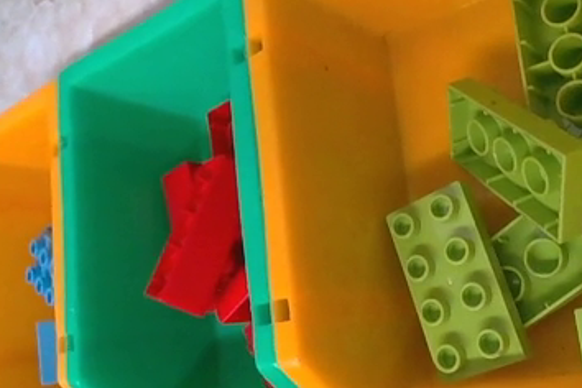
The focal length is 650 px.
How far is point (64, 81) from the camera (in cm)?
29.3
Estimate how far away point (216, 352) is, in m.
0.33
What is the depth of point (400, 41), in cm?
27.1
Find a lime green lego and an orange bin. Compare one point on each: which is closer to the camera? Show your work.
Lime green lego: pixel (464, 304), depth ≈ 21.2 cm
Orange bin: pixel (380, 0), depth ≈ 24.2 cm
Comparison: 21.2 < 24.2
Closer to the camera: lime green lego
